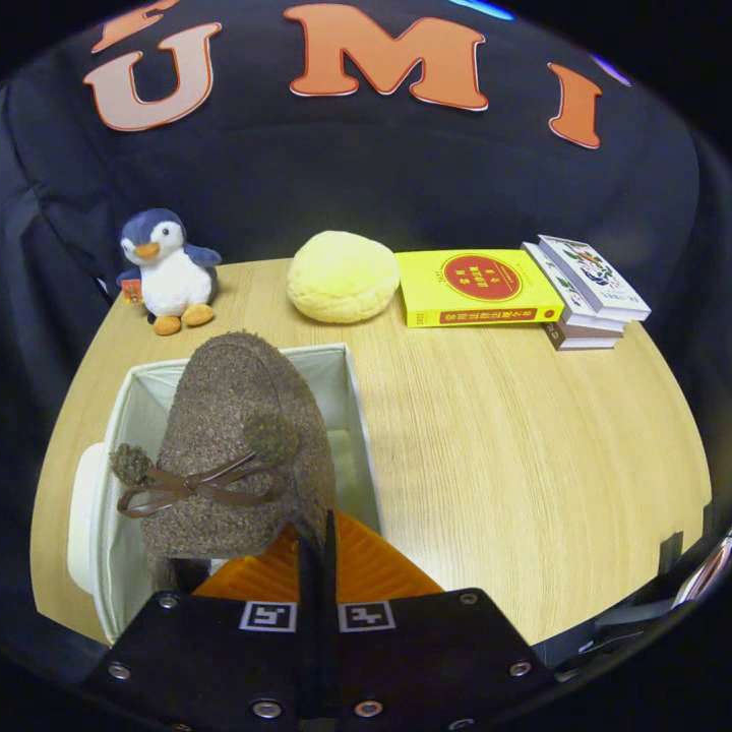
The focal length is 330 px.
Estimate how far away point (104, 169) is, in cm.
49.5
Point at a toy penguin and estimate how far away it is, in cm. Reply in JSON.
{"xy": [165, 269], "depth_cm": 44.4}
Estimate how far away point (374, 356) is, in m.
0.461
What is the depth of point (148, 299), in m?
0.469
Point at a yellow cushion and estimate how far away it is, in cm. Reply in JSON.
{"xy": [341, 276], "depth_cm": 42.1}
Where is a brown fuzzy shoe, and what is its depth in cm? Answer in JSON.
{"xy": [228, 446], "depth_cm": 12.5}
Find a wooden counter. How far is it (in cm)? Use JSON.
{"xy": [524, 446], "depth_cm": 35.1}
